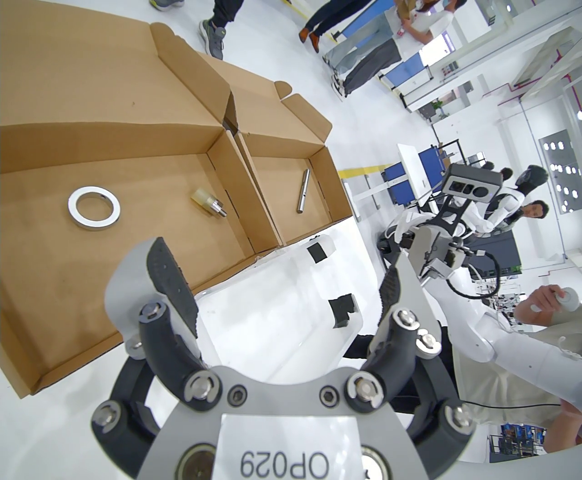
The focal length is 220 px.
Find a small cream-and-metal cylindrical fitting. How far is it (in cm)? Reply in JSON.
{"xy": [207, 203], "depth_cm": 34.2}
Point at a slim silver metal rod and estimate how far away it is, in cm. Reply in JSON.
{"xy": [303, 192], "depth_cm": 54.5}
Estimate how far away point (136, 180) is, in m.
0.29
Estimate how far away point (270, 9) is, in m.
2.10
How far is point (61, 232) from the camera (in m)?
0.22
